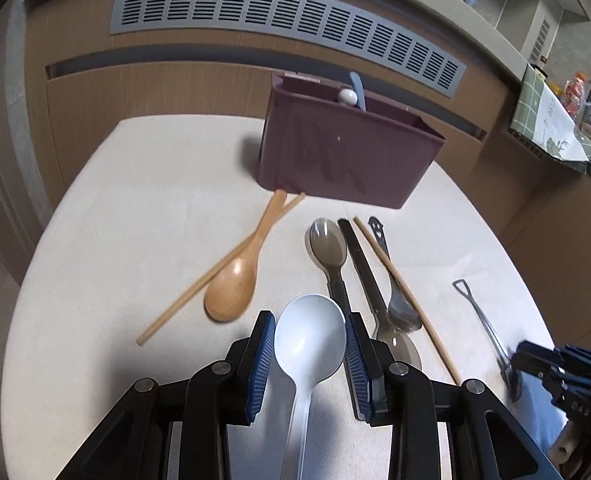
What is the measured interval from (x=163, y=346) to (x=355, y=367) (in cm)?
11.6

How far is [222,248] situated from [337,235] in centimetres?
10.3

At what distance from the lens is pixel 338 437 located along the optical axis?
12.1 centimetres

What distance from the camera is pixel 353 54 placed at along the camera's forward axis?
31.8 centimetres

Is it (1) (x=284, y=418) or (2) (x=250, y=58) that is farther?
(2) (x=250, y=58)

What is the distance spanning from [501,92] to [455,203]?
314mm

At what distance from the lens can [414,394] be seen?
2.33 inches

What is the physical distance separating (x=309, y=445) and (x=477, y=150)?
640mm

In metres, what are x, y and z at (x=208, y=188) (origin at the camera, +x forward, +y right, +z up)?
(0.245, -0.086, 0.051)

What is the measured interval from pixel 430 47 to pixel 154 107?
45.8 centimetres

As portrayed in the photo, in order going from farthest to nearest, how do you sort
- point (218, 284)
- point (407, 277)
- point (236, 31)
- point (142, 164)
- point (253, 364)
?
point (236, 31)
point (142, 164)
point (407, 277)
point (218, 284)
point (253, 364)

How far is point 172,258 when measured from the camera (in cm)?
18.2

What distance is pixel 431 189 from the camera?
0.37 m

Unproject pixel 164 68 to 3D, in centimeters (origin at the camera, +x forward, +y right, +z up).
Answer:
(28.8, -19.6, 25.3)

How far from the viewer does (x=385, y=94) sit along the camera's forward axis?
0.38 metres

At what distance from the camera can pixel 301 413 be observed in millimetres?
92

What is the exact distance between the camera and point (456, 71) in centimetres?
33.7

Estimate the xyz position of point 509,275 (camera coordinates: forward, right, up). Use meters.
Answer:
(0.279, 0.305, -0.048)

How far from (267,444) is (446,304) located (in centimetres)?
19.8

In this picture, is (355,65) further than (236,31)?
Yes

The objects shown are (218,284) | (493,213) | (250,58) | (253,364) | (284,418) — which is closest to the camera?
(253,364)

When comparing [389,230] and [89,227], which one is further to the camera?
[389,230]

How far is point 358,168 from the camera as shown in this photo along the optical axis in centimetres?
25.1
